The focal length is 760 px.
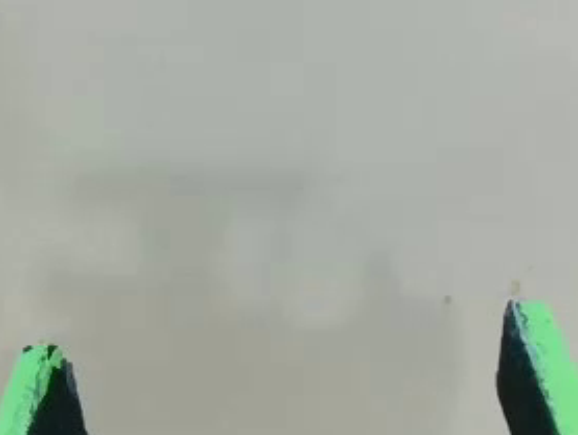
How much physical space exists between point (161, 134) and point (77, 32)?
0.048 metres

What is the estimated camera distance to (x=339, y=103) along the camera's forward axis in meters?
0.264

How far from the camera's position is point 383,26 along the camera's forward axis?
26.8cm

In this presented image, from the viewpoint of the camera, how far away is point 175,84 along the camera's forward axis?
10.15 inches

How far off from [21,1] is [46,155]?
2.30 inches

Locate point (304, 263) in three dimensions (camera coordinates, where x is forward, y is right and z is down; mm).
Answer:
(257, 6, 16)

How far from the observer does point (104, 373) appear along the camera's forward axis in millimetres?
247

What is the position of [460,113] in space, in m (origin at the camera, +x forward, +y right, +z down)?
(0.268, 0.063, -0.037)

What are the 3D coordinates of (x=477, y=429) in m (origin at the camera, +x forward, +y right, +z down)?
(0.259, 0.068, 0.076)

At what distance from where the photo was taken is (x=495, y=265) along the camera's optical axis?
0.870ft

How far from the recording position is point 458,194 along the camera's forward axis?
0.872ft

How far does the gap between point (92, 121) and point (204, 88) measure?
4.1 centimetres

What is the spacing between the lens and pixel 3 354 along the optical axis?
0.243 m

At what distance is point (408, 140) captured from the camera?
265 millimetres

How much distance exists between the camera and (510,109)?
27.1 centimetres

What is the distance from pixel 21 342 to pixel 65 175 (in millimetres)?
59

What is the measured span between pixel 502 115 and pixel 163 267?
0.133 metres

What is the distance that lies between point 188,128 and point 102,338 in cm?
7.7
